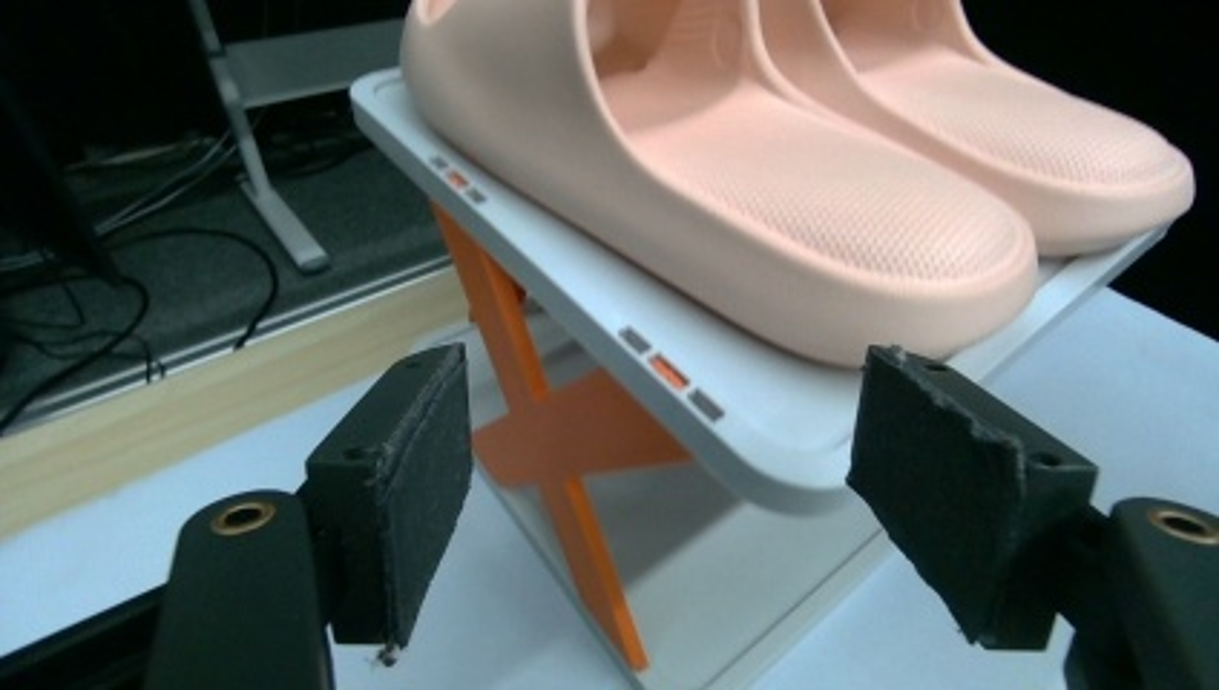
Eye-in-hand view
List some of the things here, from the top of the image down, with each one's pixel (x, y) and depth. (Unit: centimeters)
gray metal stand: [248, 73], 148.3 cm
pink slipper: [651, 127], 20.2 cm
black cable: [297, 153], 185.3 cm
pink slipper: [1088, 176], 18.3 cm
black cable: [58, 277], 139.4 cm
black cable: [47, 349], 124.9 cm
white orange shoe rack: [679, 472], 33.2 cm

